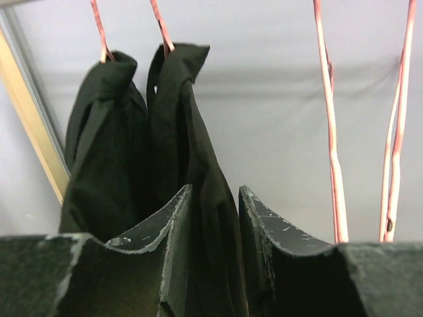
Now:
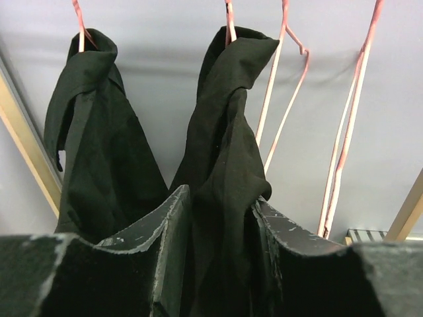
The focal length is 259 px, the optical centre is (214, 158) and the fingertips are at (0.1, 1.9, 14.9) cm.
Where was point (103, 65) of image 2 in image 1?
[121, 75]
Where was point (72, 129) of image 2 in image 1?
[85, 131]
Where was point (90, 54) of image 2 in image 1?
[109, 64]
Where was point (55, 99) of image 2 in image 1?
[74, 109]
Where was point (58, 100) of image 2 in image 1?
[77, 109]
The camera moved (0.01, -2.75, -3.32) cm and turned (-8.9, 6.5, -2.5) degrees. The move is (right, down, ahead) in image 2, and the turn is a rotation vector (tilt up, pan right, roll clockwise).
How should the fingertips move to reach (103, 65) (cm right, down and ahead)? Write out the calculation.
In image 1: (121, 75)
Lens distortion: small
With the camera's turn undone = (121, 75) rotated by (8.9, -6.5, 2.5) degrees = (83, 17)
Shift in y = 17 - 65 = -48 px
Pixels from centre = 17 - 158 = -141 px
Depth = (focal length × move down - pixels from centre × move ahead) / shift = (259 × (-2.75) - (-141) × (-3.32)) / (-48) = (-712.25 - 468.12) / (-48) = -1180.37 / (-48) = 24.6 cm
Right of the camera ≈ -10.7 cm
Down from the camera ≈ -9.0 cm
Offset = (right, down, depth) - fingertips = (-10.7, -9.0, 24.6) - (0.1, 1.9, 14.9) = (-10.8, -10.9, 9.7) cm
Would the fingertips close on that exact spot? no
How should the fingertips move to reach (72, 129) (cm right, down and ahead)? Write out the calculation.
In image 1: (85, 131)
Lens distortion: small
With the camera's turn undone = (85, 131) rotated by (8.9, -6.5, 2.5) degrees = (43, 79)
Shift in y = 79 - 129 = -50 px
Pixels from centre = 79 - 158 = -79 px
Depth = (focal length × move down - pixels from centre × move ahead) / shift = (259 × (-2.75) - (-79) × (-3.32)) / (-50) = (-712.25 - 262.28) / (-50) = -974.53 / (-50) = 19.5 cm
Right of the camera = (x - centre x) × depth / focal length = (72 - 214) × 19.5 / 259 = -10.7 cm
Down from the camera = (y - centre y) × depth / focal length = (129 - 158) × 19.5 / 259 = -2.2 cm
Offset = (right, down, depth) - fingertips = (-10.7, -2.2, 19.5) - (0.1, 1.9, 14.9) = (-10.8, -4.1, 4.6) cm
Would the fingertips close on that exact spot? no
